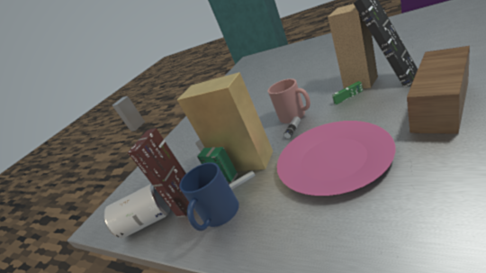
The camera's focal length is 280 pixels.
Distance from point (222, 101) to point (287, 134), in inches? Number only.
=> 7.7
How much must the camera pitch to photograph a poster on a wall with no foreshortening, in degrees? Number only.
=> 28
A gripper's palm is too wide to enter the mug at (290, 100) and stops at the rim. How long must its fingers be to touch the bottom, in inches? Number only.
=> 3.1
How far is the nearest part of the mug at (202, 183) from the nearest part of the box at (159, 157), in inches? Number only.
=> 1.5
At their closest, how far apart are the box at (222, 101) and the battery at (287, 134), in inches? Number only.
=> 1.8
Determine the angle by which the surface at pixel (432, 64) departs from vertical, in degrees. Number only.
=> 90
